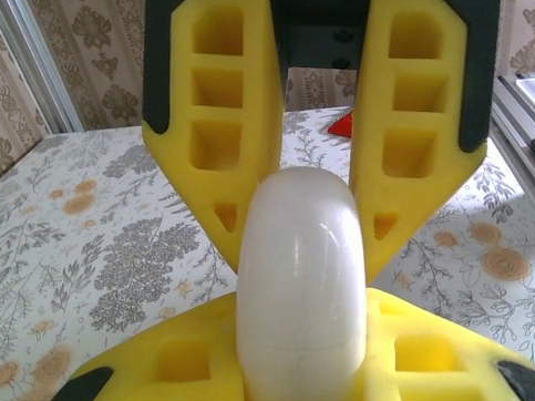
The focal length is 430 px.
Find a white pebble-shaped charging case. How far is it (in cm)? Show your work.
Pixel: (299, 279)
Opposite edges: (236, 294), (366, 294)
Apparent span = 366 − 236 = 130 px
True span ≈ 1.9 cm
Distance = focal length × true span ÷ apparent span = 430 × 1.9 ÷ 130 = 6.3 cm
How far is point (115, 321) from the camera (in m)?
0.384
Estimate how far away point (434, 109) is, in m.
0.091
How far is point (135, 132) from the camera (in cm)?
71.2
